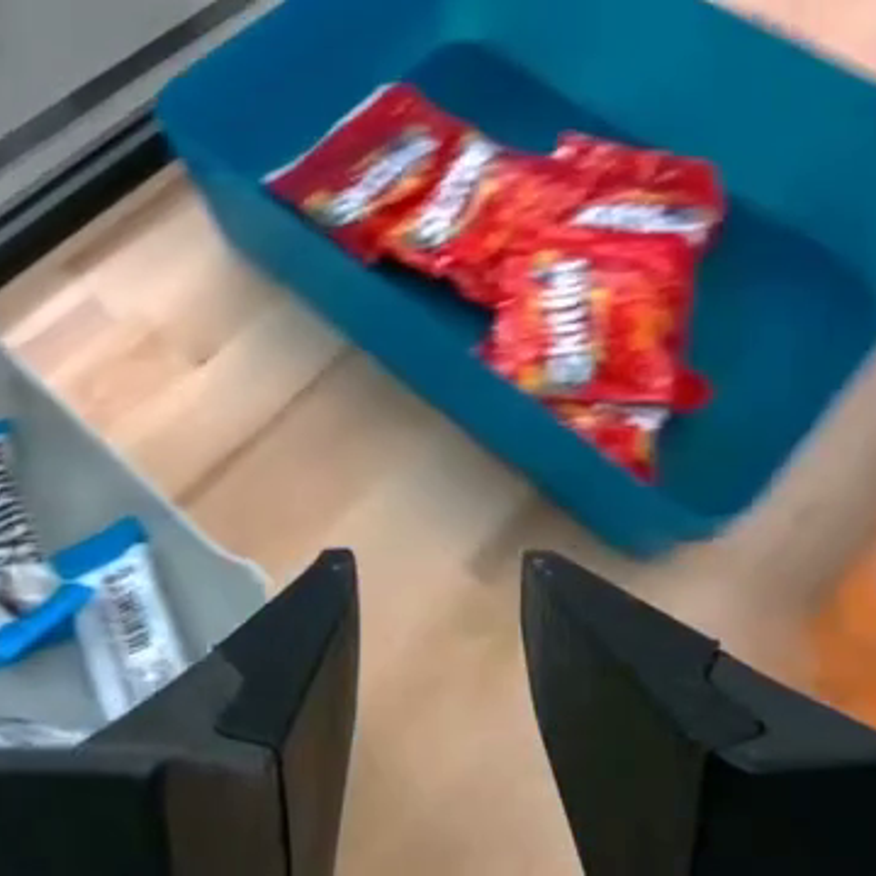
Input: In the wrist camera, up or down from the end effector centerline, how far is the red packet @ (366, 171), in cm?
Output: up by 5.1
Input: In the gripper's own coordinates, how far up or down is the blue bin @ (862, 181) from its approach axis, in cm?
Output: up by 4.8
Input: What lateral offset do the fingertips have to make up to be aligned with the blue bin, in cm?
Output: right by 17.9
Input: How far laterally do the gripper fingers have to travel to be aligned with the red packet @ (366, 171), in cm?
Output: left by 1.3
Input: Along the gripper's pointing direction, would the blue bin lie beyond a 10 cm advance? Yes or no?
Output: Yes
